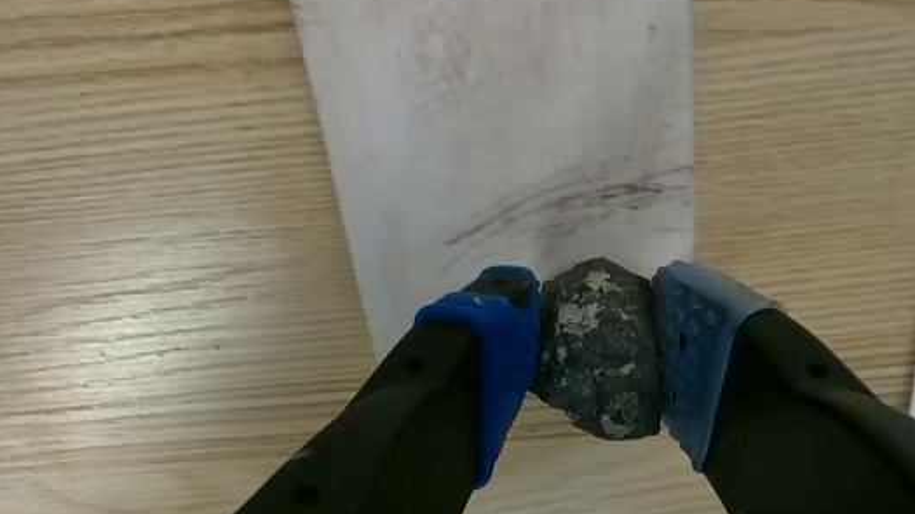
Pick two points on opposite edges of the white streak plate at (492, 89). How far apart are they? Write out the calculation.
Actual size ≈ 5.8 cm
Edges: (318, 108), (690, 99)
Apparent size = √((690 - 318)² + (108 - 99)²) = 372 px
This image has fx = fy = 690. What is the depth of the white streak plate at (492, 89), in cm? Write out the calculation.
Depth = focal length · actual size / apparent size = 690 · 5.8 / 372 = 10.8 cm
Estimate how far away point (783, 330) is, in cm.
10.3
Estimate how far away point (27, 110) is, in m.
0.12
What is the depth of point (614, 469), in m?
0.15
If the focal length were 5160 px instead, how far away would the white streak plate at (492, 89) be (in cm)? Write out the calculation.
Depth = focal length · actual size / apparent size = 5160 · 5.8 / 372 = 80.5 cm
